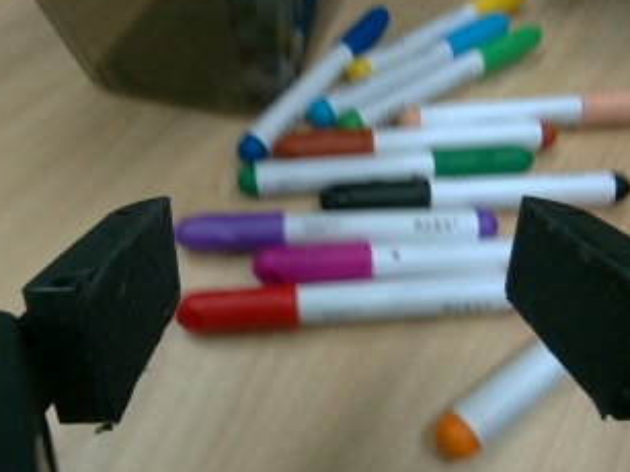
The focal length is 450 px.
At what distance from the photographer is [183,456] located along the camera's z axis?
15.2 cm

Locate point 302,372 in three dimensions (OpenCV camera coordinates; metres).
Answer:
(-0.005, 0.051, 0.167)

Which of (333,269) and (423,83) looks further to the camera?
(423,83)

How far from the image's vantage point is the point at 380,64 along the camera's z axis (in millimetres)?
237

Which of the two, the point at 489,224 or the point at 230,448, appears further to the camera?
the point at 489,224

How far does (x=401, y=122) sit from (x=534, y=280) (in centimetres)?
14.8

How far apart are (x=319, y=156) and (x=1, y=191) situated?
0.511 ft

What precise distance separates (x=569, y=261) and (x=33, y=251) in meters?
0.207

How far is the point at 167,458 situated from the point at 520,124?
0.207m

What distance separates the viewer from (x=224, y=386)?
0.165 meters

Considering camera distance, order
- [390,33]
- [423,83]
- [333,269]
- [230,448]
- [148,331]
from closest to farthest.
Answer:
[148,331] → [230,448] → [333,269] → [423,83] → [390,33]

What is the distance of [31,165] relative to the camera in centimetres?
22.3

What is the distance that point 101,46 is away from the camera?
0.736 feet

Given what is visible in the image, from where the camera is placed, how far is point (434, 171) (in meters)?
0.201

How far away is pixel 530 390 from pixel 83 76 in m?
0.277

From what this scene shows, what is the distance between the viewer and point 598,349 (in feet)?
0.237

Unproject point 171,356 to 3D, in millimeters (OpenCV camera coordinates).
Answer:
(-55, 46, 171)

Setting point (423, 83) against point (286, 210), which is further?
point (423, 83)

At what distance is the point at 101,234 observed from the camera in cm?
7.6

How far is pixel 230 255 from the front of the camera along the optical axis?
19.4cm

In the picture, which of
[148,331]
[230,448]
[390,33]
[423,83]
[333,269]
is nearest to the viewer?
[148,331]

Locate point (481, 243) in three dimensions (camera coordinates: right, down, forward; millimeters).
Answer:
(66, 3, 178)

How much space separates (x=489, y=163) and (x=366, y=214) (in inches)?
2.50
